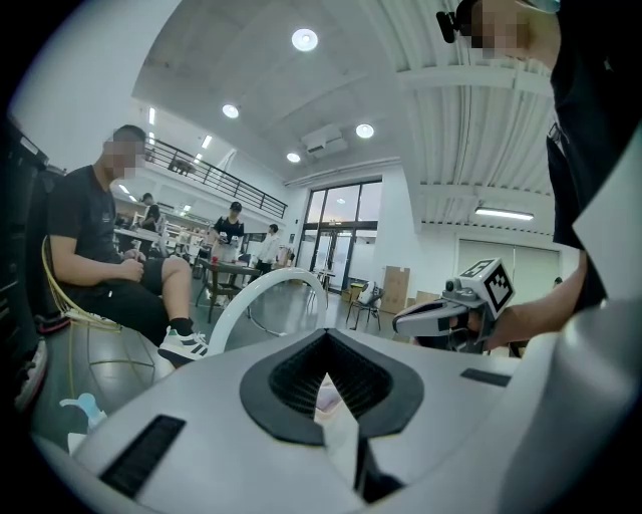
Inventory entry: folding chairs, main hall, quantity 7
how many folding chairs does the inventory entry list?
7 folding chairs
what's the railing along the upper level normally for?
It keeps people from falling off the edge of the raised floor.
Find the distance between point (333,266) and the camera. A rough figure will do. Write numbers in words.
eighteen feet
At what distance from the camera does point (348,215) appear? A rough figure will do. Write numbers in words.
nineteen feet
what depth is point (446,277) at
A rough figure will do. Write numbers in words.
eleven feet
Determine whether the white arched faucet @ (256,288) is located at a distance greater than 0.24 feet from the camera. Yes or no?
yes
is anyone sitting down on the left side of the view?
Yes, a person in dark clothes is seated on the left.
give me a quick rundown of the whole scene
It's a fisheye view of a bright, high-ceilinged indoor workspace with an upper level behind a railing. One person sits on the left, another stands close on the right holding a device with a black-and-white square marker, and more people are around tables in the back. A pale surface with a dark-rimmed opening and a white arch fills the foreground.
